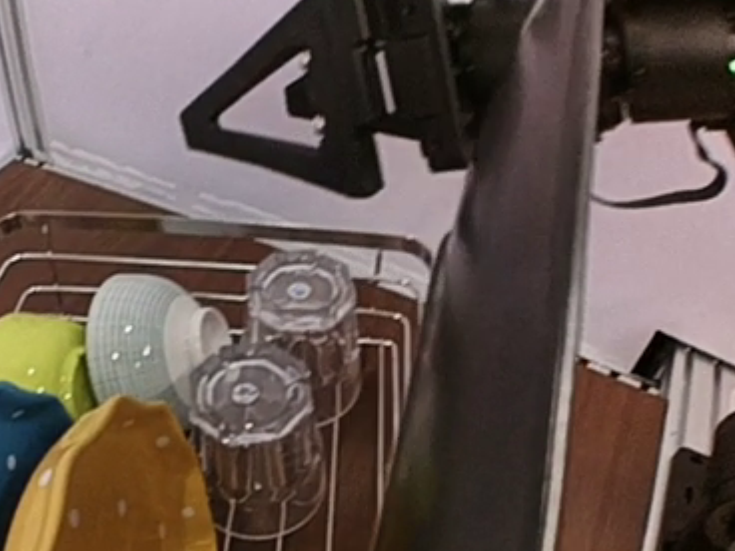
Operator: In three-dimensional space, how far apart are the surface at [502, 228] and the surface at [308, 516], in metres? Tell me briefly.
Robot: The surface at [308, 516] lies at a distance from the surface at [502, 228] of about 0.348 m.
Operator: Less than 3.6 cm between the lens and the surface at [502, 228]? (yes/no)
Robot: no
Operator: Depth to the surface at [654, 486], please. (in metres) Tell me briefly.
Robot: Seen from the camera, the surface at [654, 486] lies at a depth of 0.450 m.
